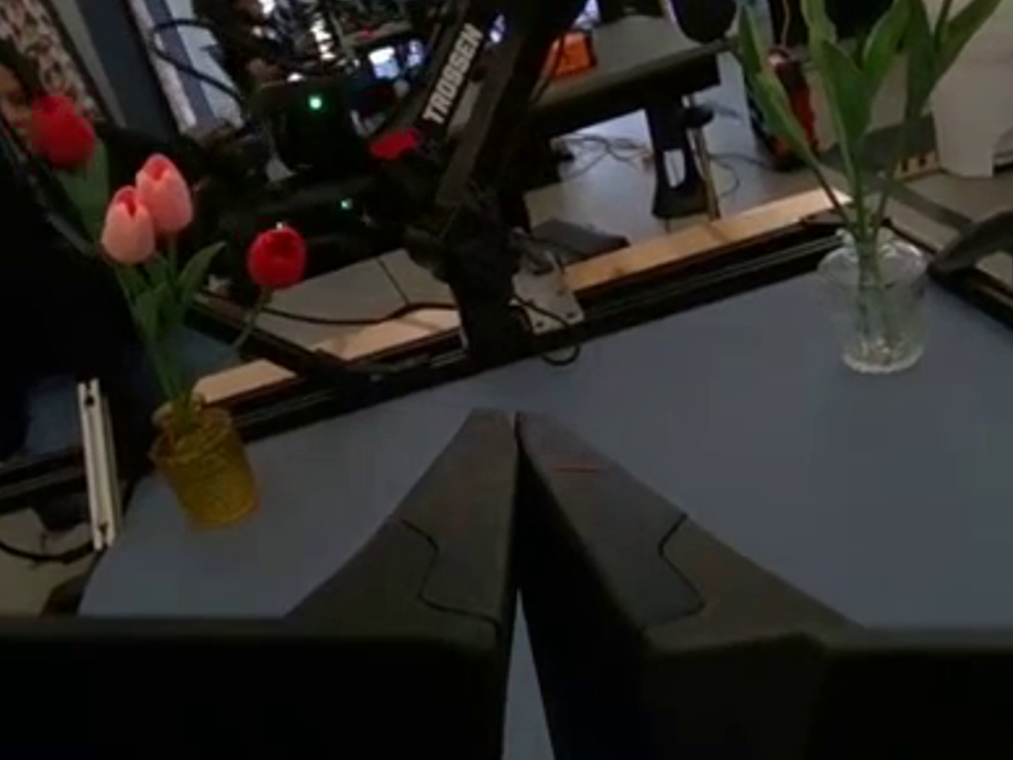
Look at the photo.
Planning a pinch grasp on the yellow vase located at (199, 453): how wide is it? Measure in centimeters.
Around 6.7 centimeters.
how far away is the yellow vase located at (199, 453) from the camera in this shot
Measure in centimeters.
Around 66.9 centimeters.
